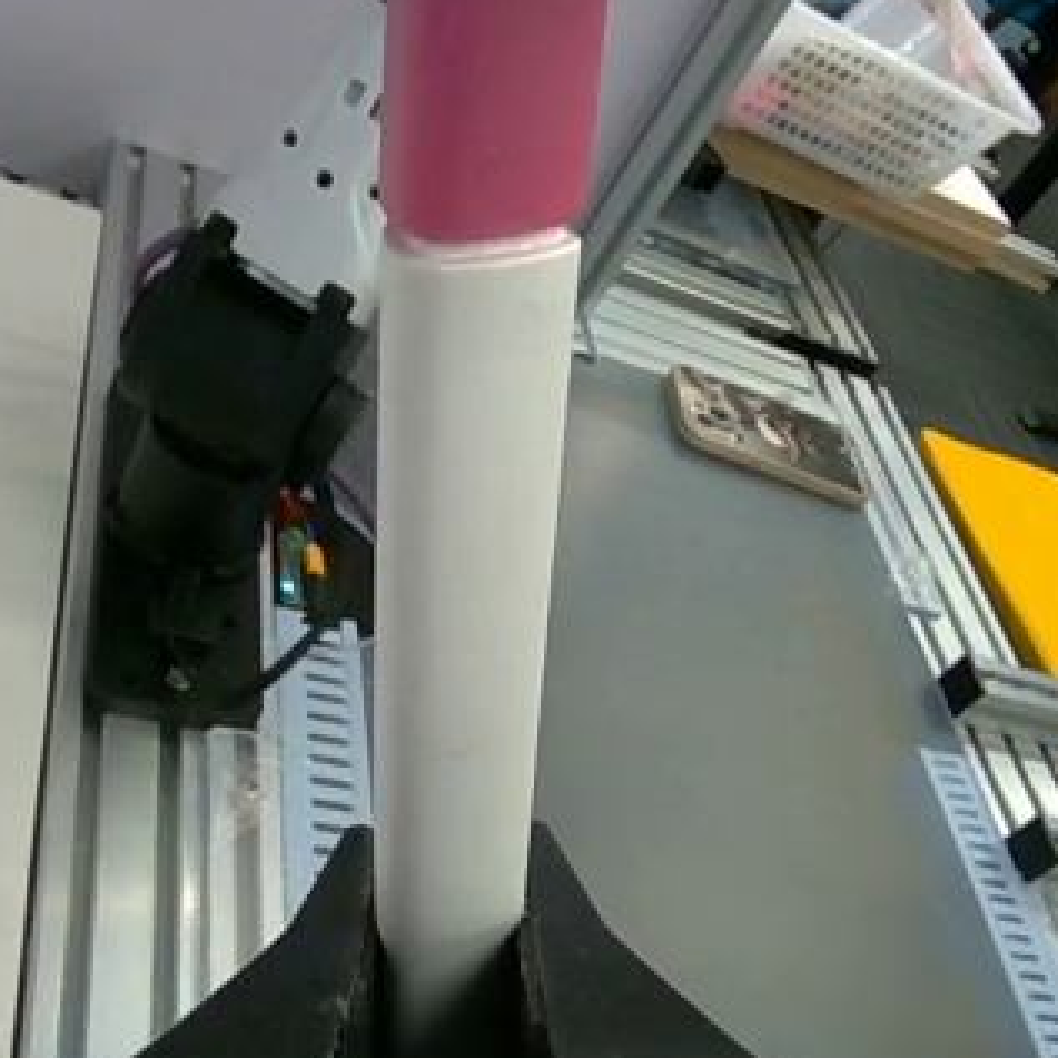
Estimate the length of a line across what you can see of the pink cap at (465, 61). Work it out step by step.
Real size ≈ 1.2 cm
Opposite edges: (389, 59), (599, 65)
Size in pixels = √((599 - 389)² + (65 - 59)²) = 210 px
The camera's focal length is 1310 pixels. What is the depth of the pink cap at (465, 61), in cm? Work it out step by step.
Depth = focal length × real size / size in pixels = 1310 × 1.2 / 210 = 7.5 cm
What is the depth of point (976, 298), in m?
3.756
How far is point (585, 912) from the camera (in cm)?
11.4
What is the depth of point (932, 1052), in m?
0.596
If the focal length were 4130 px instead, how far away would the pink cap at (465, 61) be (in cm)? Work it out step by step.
Depth = focal length × real size / size in pixels = 4130 × 1.2 / 210 = 23.6 cm
